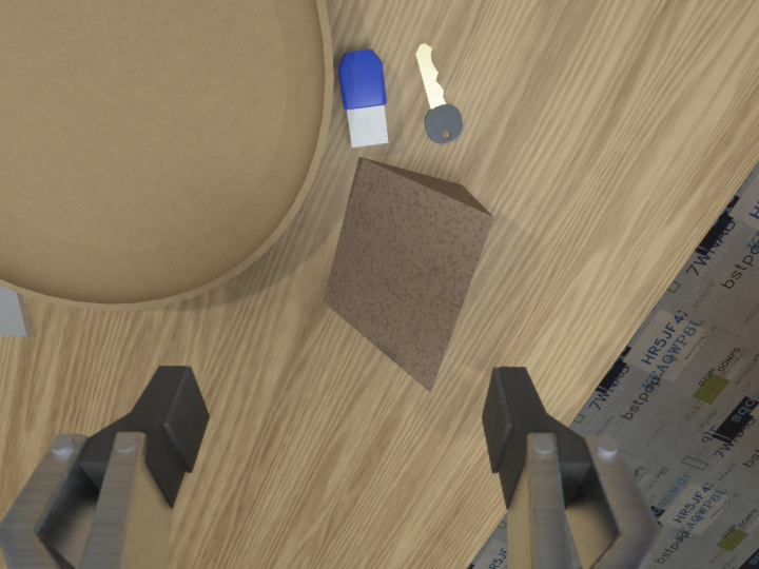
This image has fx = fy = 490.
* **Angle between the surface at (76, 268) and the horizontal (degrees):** 39
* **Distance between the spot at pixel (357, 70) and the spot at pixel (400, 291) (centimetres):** 10.5
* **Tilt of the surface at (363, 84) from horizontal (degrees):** 0
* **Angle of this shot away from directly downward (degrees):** 22
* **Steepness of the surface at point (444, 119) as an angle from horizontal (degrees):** 0
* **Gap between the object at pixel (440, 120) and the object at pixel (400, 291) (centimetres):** 1.7
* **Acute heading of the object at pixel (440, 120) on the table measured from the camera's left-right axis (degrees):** 72
